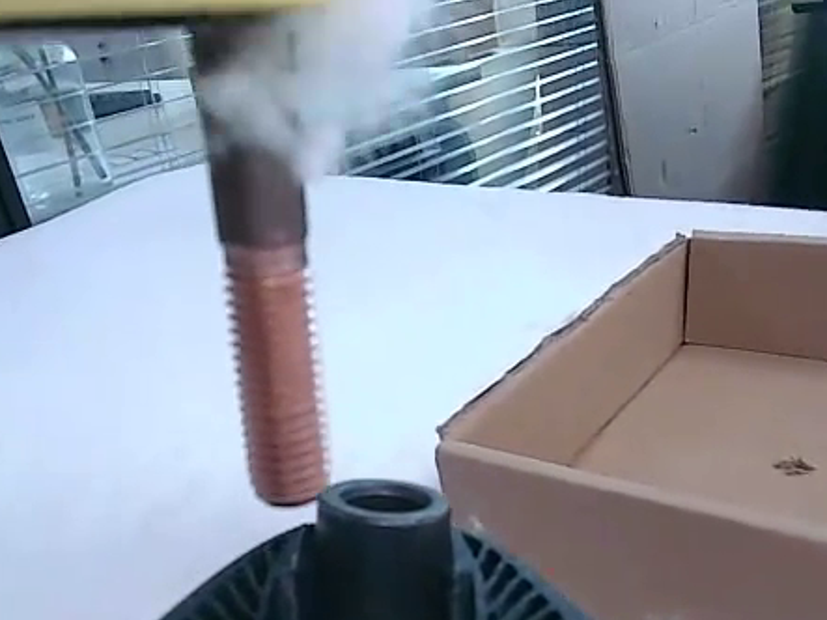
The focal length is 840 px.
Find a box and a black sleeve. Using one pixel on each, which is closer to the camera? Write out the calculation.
Box: pixel (689, 527), depth ≈ 16.9 cm
Black sleeve: pixel (378, 619), depth ≈ 11.5 cm
Depths: 11.5 < 16.9
Answer: black sleeve
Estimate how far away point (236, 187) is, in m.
0.085
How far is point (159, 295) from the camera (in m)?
0.502
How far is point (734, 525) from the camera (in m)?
0.161
